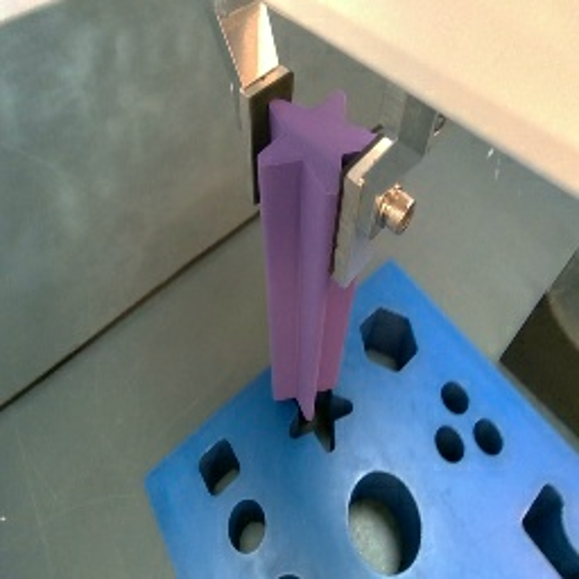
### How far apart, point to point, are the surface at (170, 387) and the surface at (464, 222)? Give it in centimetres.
I'd say 32.9 cm.

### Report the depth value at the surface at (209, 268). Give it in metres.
I'd say 0.365 m.

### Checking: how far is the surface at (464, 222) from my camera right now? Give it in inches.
15.2 in, roughly.

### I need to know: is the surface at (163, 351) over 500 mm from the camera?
No

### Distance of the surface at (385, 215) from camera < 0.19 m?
Yes

